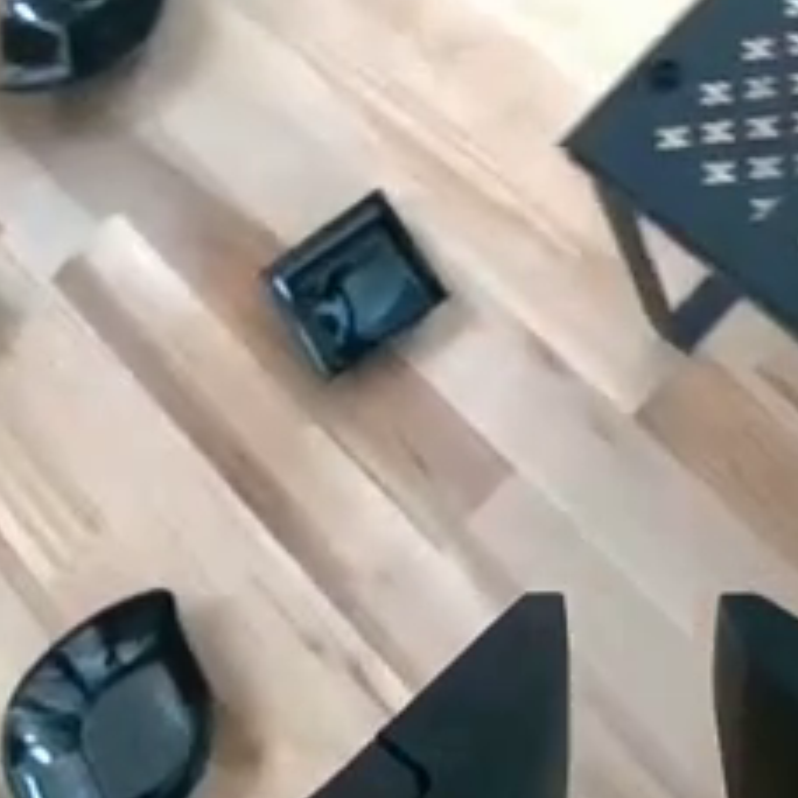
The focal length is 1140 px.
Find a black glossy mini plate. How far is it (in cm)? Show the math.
Location: (358, 288)
Opposite edges: (288, 328), (413, 245)
Apparent size = √((413 − 288)² + (328 − 245)²) = 150 px
Physical size ≈ 6.2 cm
Distance from the camera = focal length × physical size ÷ apparent size = 1140 × 6.2 ÷ 150 = 47.1 cm
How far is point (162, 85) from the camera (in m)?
0.534
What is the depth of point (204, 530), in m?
0.465
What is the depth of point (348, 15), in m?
0.518
